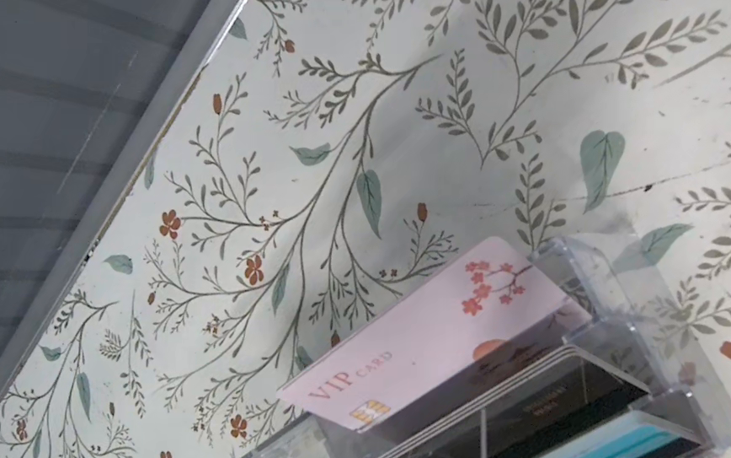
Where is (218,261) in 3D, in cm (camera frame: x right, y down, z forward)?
(-8.3, 2.0, 36.7)

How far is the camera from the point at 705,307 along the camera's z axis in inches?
7.73

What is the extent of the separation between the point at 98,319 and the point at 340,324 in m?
0.214

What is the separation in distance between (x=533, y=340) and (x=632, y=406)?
0.033m

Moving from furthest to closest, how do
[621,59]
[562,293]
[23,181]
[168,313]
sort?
[23,181] → [168,313] → [621,59] → [562,293]

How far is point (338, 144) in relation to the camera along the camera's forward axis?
310mm

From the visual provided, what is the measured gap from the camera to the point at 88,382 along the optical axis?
0.451 meters

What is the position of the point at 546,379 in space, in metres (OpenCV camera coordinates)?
(0.049, 0.039, 0.146)

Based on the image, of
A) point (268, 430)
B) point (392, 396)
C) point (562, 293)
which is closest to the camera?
point (562, 293)

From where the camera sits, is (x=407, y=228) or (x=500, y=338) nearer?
(x=500, y=338)

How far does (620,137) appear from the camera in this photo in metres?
0.219

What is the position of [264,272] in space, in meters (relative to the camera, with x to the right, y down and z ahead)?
(-0.053, 0.025, 0.343)

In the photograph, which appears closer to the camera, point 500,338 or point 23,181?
point 500,338

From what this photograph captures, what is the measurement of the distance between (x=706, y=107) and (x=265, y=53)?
23.5cm

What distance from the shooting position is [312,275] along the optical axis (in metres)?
0.321

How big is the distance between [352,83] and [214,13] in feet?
0.412

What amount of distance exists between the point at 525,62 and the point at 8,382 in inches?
19.08

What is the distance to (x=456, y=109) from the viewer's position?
267mm

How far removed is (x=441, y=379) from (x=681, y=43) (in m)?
0.152

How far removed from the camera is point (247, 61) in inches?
13.80

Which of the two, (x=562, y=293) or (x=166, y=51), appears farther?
(x=166, y=51)

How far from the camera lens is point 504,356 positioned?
164mm

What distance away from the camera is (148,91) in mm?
435
